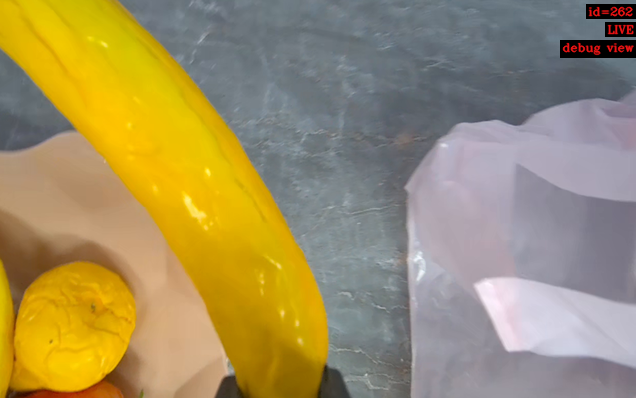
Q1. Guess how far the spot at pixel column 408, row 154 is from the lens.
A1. 33.4 cm

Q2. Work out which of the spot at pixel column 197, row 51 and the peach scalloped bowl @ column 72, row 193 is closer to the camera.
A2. The peach scalloped bowl @ column 72, row 193

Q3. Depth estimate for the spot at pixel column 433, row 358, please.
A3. 31.4 cm

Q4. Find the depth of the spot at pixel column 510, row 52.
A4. 39.3 cm

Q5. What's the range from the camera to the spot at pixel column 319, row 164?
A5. 30.3 cm

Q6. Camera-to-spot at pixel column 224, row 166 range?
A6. 7.8 cm

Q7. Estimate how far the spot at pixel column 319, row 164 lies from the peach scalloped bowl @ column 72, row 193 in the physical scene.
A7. 18.8 cm

